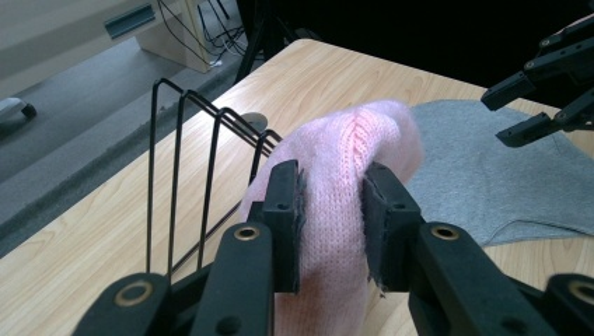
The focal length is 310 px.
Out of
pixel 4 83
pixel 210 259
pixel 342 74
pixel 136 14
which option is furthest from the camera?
pixel 136 14

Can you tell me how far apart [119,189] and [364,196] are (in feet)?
1.18

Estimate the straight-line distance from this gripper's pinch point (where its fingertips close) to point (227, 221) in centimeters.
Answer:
23.2

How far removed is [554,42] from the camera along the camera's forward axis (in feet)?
0.86

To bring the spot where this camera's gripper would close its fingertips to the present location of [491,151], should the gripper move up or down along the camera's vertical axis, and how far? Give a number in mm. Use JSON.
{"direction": "up", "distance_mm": 27}

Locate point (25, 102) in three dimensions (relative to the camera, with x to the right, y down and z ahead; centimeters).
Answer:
(-125.3, -30.1, 139.1)

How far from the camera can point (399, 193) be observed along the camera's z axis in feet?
0.27

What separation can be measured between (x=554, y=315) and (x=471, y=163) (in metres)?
0.34

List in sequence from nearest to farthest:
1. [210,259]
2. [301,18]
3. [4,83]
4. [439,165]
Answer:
[210,259] → [439,165] → [4,83] → [301,18]

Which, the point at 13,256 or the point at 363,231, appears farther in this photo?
the point at 13,256

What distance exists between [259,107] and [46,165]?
121.8cm

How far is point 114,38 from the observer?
1178 millimetres

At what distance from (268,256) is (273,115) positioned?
15.25 inches

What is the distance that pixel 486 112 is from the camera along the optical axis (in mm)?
409

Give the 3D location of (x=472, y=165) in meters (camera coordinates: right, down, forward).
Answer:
(0.203, -0.003, 0.351)

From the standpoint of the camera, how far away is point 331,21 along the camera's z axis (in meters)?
1.39

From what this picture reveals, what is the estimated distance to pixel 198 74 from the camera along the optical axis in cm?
158.3

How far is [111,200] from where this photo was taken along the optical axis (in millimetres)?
353

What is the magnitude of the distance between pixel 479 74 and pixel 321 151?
1317 mm

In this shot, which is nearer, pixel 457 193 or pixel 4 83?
pixel 457 193

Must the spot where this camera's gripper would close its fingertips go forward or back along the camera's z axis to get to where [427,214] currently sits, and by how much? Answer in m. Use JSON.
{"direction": "forward", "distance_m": 0.199}

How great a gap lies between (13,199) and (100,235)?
114.5cm

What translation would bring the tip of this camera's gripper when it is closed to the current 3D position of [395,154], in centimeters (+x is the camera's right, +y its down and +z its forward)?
(3.1, -1.3, 1.2)

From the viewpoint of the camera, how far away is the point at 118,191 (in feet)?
1.19

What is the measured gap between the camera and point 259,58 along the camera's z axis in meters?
1.63

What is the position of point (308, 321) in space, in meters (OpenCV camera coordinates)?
(0.003, 0.047, 0.093)

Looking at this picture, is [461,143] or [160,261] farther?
[461,143]
